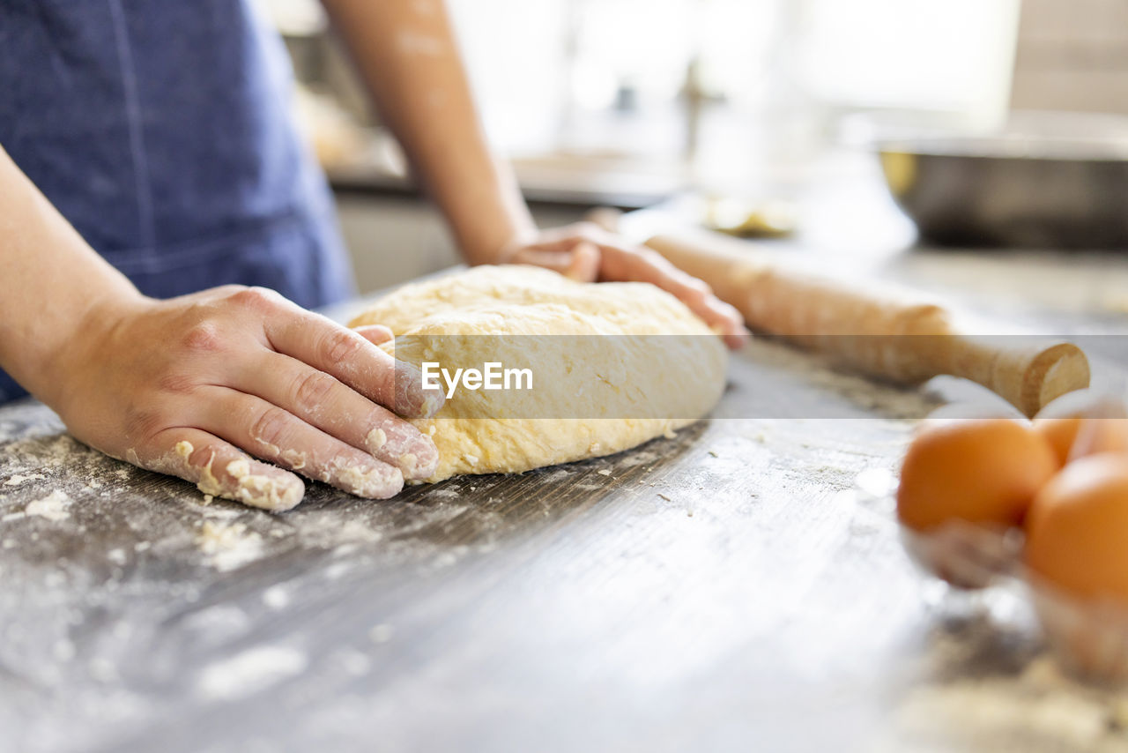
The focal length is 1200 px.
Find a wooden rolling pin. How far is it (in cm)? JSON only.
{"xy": [871, 324], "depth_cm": 65.5}
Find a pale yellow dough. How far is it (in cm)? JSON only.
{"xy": [556, 398], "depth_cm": 52.8}
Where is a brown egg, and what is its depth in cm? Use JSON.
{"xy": [973, 473], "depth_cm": 40.5}
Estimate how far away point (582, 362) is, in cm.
54.1
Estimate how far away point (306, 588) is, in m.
0.43
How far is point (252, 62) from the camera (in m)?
0.73
